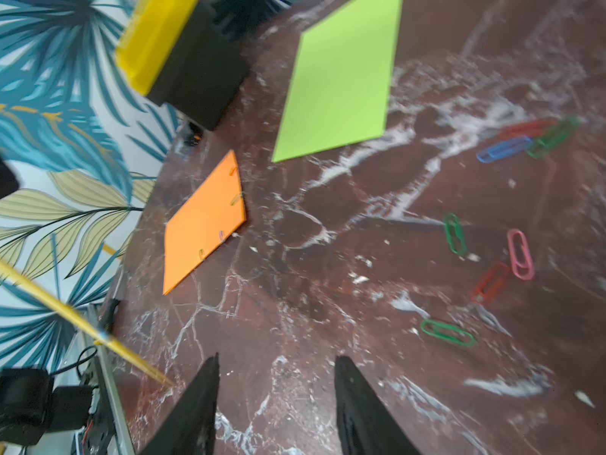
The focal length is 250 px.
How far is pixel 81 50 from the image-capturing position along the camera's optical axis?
0.540 m

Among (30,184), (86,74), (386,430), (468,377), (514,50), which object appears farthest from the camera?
(86,74)

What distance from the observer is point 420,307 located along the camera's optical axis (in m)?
0.190

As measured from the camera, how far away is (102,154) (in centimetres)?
60.5

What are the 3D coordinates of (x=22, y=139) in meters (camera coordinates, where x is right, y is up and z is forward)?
(-0.618, 0.180, 0.494)

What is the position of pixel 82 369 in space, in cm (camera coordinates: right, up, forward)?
(-46.6, -27.9, 49.4)

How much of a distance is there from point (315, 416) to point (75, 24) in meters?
0.844

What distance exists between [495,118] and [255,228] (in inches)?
9.77

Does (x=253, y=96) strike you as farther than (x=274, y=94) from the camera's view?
Yes

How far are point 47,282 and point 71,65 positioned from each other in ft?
1.610

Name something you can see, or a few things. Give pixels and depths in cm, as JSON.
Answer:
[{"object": "loose paperclips", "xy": [520, 254], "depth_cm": 16.9}]

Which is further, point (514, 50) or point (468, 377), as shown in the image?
point (514, 50)

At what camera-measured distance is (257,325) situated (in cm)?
27.1

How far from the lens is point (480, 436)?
0.503ft

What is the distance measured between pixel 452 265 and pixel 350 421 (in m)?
0.141

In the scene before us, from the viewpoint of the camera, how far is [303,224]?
0.911 feet

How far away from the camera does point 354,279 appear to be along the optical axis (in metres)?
0.224

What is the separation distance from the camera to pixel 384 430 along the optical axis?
0.065 meters
